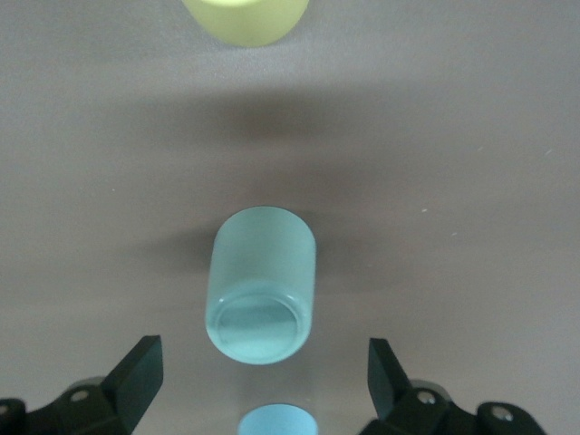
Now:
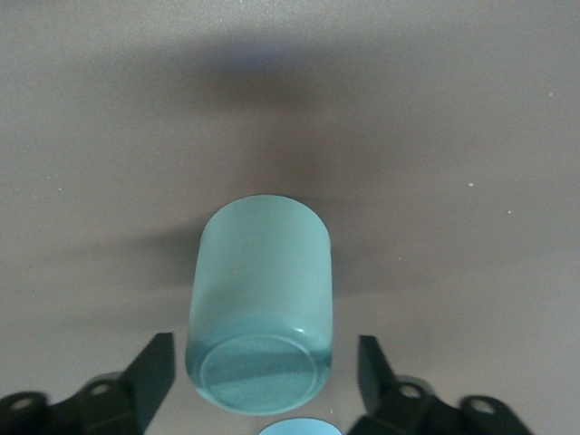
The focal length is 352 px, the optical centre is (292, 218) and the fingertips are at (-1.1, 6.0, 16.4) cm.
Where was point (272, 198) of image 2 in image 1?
[272, 208]
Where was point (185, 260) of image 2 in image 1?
[202, 253]
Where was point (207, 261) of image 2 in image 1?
[222, 250]
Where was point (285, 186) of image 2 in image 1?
[283, 200]
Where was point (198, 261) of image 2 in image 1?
[214, 251]
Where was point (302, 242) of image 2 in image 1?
[293, 240]
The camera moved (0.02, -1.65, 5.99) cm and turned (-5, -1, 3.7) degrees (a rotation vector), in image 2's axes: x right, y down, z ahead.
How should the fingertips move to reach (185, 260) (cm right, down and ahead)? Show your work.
Match in image 1: (202, 253)
Lens distortion: small
Without the rotation = (202, 253) rotated by (5, 1, -3.7) degrees = (210, 228)
Disparity in y = 228 - 260 = -32 px
Pixels from centre = 228 - 218 = 10 px
Depth = (focal length × move down - pixels from centre × move ahead) / disparity = (352 × (-1.65) - 10 × 5.99) / (-32) = (-580.8 - 59.9) / (-32) = -640.7 / (-32) = 20.0 cm
Right of the camera = (x - centre x) × depth / focal length = (185 - 292) × 20.0 / 352 = -6.1 cm
Down from the camera = (y - centre y) × depth / focal length = (260 - 218) × 20.0 / 352 = 2.4 cm
From the fingertips = (right, down, depth) - fingertips = (-6.1, 2.4, 20.0) - (-1.1, 6.0, 16.4) = (-5.0, -3.6, 3.6) cm
Between the fingers? no
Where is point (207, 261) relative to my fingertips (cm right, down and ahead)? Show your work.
Match in image 1: (222, 250)
Lens distortion: small
Without the rotation = (222, 250) rotated by (5, 1, -3.7) degrees = (230, 223)
Disparity in y = 223 - 261 = -38 px
Pixels from centre = 223 - 218 = 5 px
Depth = (focal length × move down - pixels from centre × move ahead) / disparity = (352 × (-1.65) - 5 × 5.99) / (-38) = (-580.8 - 29.95) / (-38) = -610.75 / (-38) = 16.1 cm
Right of the camera = (x - centre x) × depth / focal length = (207 - 292) × 16.1 / 352 = -3.9 cm
Down from the camera = (y - centre y) × depth / focal length = (261 - 218) × 16.1 / 352 = 2.0 cm
From the fingertips = (right, down, depth) - fingertips = (-3.9, 2.0, 16.1) - (-1.1, 6.0, 16.4) = (-2.8, -4.0, -0.3) cm
Between the fingers? no
